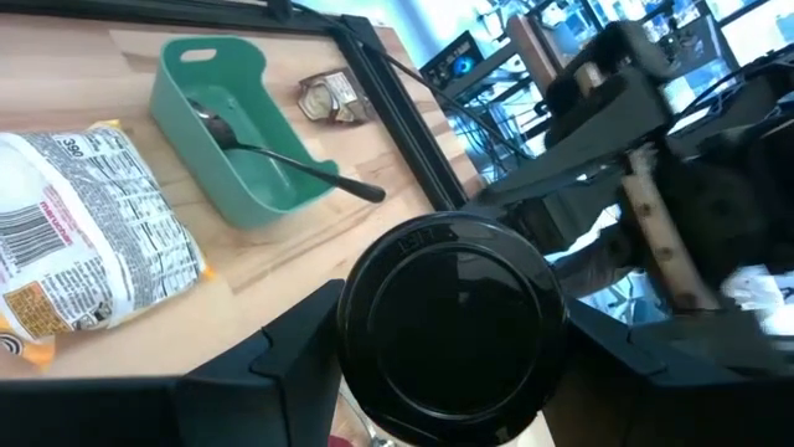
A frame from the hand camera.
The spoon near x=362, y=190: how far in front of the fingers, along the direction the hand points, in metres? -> 0.244 m.
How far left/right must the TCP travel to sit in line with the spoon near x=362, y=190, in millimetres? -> Left 43 mm.
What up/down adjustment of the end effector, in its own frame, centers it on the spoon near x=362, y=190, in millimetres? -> Down 34 mm.
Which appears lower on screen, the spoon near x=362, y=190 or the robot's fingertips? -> The robot's fingertips.
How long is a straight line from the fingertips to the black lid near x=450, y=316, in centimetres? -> 3.2 cm.
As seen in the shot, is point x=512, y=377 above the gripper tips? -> No.
